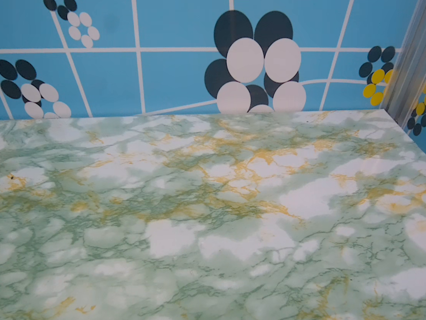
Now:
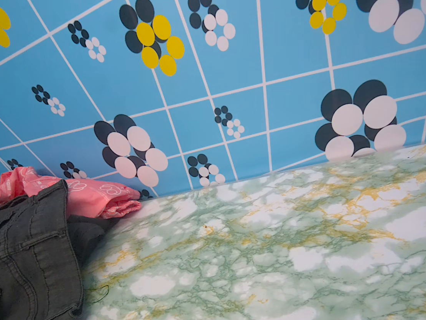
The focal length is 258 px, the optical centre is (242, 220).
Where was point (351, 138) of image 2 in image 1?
[248, 87]
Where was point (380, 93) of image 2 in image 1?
[286, 35]
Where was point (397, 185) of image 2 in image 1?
[295, 150]
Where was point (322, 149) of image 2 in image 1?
[213, 95]
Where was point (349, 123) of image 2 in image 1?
[247, 66]
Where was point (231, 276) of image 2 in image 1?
[37, 265]
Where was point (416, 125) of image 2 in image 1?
[317, 88]
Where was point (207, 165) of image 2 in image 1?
[37, 83]
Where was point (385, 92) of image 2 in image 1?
[291, 34]
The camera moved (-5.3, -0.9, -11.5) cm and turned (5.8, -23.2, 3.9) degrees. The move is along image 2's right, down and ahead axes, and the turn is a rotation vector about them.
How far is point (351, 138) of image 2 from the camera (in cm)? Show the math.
In image 1: (248, 87)
Lens distortion: small, but non-square pixels can throw off triangulation
Estimated depth ≈ 50.7 cm
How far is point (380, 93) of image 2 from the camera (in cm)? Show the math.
In image 1: (286, 35)
Lens distortion: small, but non-square pixels can throw off triangulation
Estimated depth ≈ 45.3 cm
